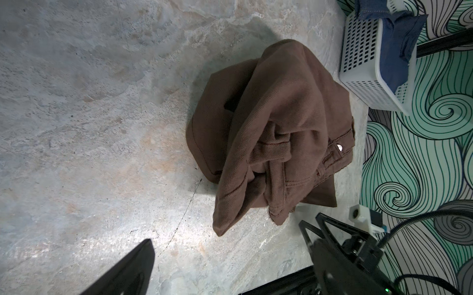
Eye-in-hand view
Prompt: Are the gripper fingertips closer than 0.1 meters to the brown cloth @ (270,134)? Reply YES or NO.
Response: NO

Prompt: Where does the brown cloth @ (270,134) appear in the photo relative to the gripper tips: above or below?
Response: above

